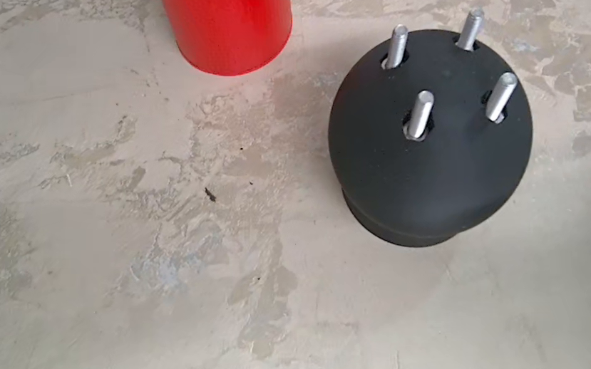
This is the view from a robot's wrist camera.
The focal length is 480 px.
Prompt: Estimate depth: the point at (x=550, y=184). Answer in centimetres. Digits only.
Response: 34

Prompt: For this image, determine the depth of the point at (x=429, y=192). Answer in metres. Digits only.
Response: 0.25

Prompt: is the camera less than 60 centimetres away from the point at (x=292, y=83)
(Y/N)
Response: Y

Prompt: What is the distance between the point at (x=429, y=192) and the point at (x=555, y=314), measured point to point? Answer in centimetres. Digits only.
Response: 13

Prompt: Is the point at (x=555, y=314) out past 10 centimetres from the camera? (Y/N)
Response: Y

